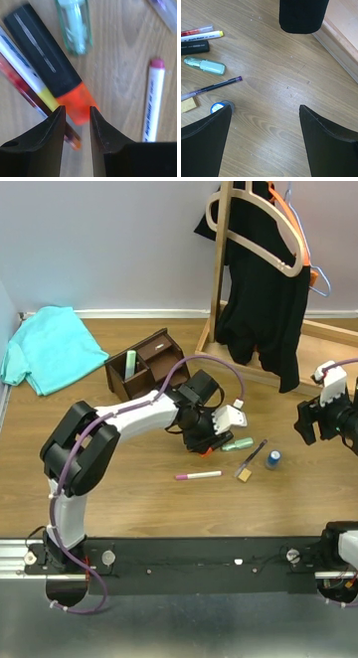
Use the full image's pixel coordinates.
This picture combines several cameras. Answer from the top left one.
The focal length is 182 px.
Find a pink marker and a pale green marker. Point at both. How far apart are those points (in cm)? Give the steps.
Pink marker: pixel (153, 99), depth ≈ 16.4 cm
Pale green marker: pixel (72, 15), depth ≈ 13.2 cm
Gap in the image plane ≈ 9.5 cm
Depth gap = 16.4 - 13.2 = 3.2 cm
Distance = √(gap in the image plane² + depth gap²) = √(9.5² + 3.2²) = 10.0 cm
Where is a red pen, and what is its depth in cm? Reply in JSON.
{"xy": [5, 73], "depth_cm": 14.8}
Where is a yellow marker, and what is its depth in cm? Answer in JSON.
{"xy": [0, 43], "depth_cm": 13.8}
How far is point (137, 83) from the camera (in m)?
0.166
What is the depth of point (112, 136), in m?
0.084
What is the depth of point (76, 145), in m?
0.176
